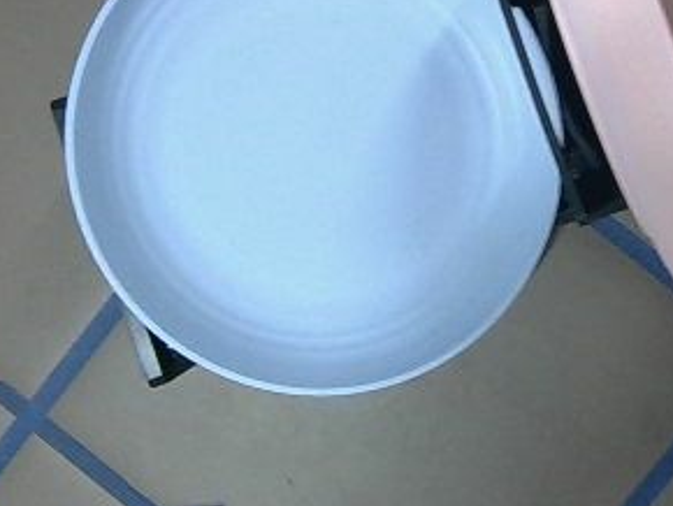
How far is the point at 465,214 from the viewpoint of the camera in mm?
465

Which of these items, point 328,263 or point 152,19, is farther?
point 328,263

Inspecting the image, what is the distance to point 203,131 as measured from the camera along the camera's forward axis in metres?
0.46

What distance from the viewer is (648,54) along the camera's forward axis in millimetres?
267

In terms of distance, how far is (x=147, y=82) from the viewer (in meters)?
0.44

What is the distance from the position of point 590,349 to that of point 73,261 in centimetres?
24.3

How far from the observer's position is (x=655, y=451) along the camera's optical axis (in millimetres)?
490

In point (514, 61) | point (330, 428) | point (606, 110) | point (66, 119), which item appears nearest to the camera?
point (606, 110)

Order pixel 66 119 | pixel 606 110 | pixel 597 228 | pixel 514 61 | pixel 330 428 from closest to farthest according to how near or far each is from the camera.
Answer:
pixel 606 110, pixel 66 119, pixel 514 61, pixel 597 228, pixel 330 428

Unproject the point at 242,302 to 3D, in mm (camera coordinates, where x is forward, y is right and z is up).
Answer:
(459, -38, -20)

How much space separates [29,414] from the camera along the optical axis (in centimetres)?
53.5

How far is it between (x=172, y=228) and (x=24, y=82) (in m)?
0.12

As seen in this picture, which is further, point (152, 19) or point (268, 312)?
point (268, 312)

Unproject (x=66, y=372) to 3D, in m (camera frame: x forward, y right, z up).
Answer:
(0.530, -0.125, -0.054)

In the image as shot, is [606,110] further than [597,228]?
No

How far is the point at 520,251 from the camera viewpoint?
0.45 m

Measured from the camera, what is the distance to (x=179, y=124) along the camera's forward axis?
1.477 feet

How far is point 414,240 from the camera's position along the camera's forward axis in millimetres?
468

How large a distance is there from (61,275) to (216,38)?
0.15m

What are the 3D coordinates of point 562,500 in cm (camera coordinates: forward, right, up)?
(50.0, 10.4, -11.3)

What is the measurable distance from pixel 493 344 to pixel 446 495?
0.07 metres

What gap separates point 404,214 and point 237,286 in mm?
76

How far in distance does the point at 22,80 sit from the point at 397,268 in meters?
0.20
